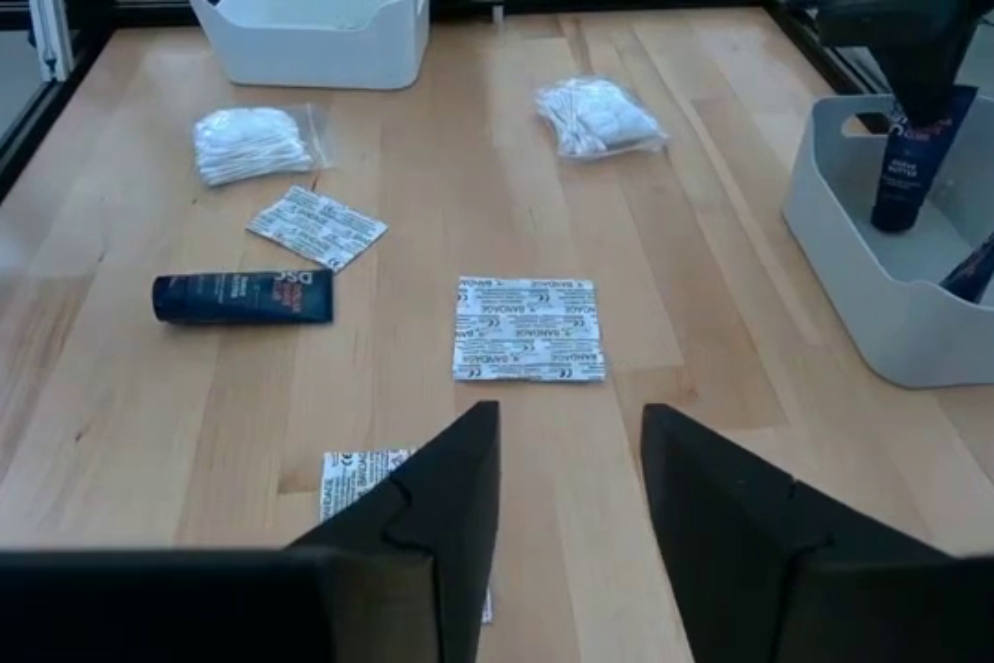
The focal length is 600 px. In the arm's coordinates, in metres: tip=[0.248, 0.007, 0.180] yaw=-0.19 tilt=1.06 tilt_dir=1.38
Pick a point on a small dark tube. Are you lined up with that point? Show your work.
Small dark tube: pixel (902, 162)
Spot straight below the gripper: below the image
Offset right in the image ~ 0.242 m
Offset up in the image ~ 0.284 m
Image right, in the arm's axes = (cos(yaw), sin(yaw)) = (cos(-0.19), sin(-0.19)) = (0.982, -0.189)
Image up, in the arm's axes = (-sin(yaw), cos(yaw)) = (0.189, 0.982)
Move = offset right * image right + offset up * image up = 0.242 * (0.982, -0.189) + 0.284 * (0.189, 0.982) = (0.291, 0.233) m
Target = tip + move = (0.248, 0.007) + (0.291, 0.233) = (0.539, 0.240) m
Distance to move = sqrt(0.291**2 + 0.233**2) = 0.373 m
Lined up (within 0.02 m)? 0.373 >= 0.02, so no
